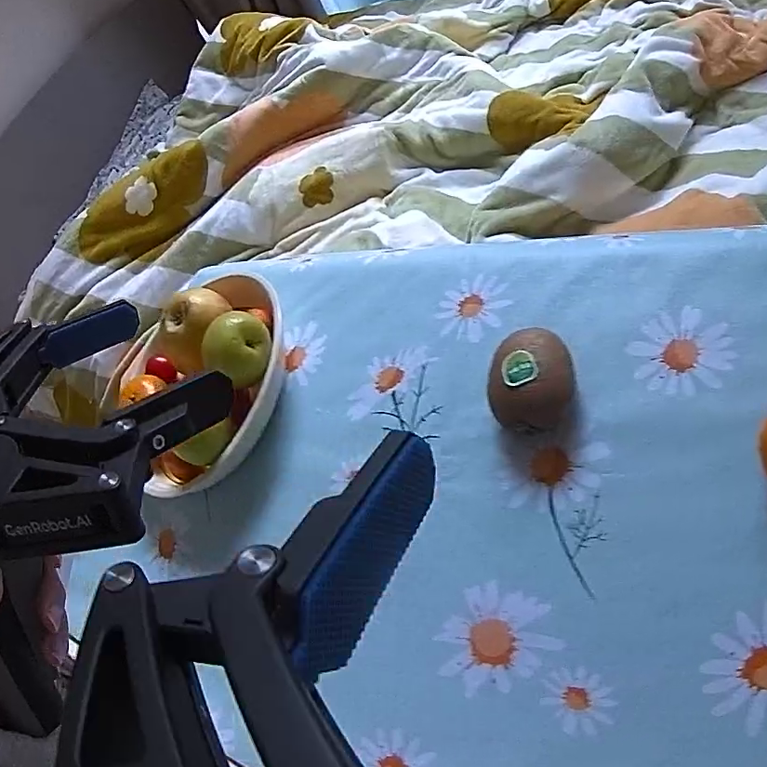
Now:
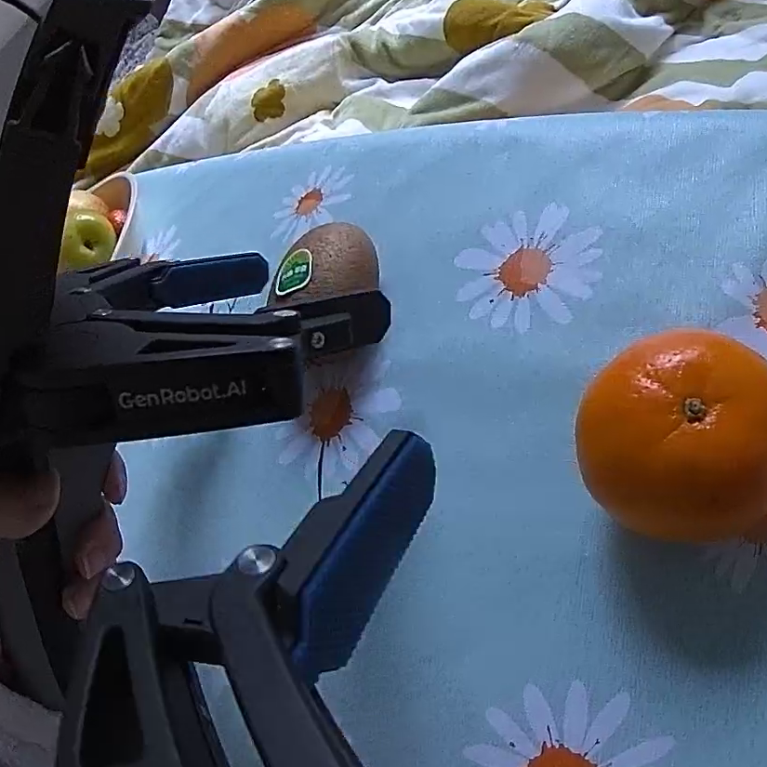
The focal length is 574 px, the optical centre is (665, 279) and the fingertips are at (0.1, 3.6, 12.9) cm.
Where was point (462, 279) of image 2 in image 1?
[635, 363]
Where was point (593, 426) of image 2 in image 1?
out of view
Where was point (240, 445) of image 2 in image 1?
[463, 499]
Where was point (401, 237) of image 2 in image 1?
[575, 334]
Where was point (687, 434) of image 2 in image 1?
out of view
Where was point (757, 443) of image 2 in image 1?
out of view
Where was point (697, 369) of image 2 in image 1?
out of view
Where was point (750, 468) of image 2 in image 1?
out of view
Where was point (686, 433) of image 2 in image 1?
out of view
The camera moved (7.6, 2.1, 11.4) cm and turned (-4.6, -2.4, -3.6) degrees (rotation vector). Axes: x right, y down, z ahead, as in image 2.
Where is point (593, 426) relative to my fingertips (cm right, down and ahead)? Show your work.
In image 1: out of view, so can't triangulate
Depth by eye ≈ 14.1 cm
Right of the camera = (x − centre x) × depth ÷ focal length = (593 − 665) × 14.1 ÷ 574 = -1.8 cm
Down from the camera = (y − centre y) × depth ÷ focal length = (426 − 279) × 14.1 ÷ 574 = 3.6 cm
Offset = (right, down, depth) − fingertips = (-1.8, 3.6, 14.1) − (0.1, 3.6, 12.9) = (-1.9, 0.0, 1.2) cm
If I closed now, would that point be between the fingertips? maybe
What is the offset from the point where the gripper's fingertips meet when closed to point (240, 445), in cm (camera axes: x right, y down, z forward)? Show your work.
In image 1: (463, 499)
Lens distortion: too large to triangulate
Depth by eye ≈ 18.7 cm
Right of the camera ≈ -18.2 cm
Down from the camera ≈ 7.1 cm
Offset = (right, down, depth) − fingertips = (-18.2, 7.1, 18.7) − (0.1, 3.6, 12.9) = (-18.3, 3.5, 5.8) cm
If I closed now, would that point be between the fingertips? no
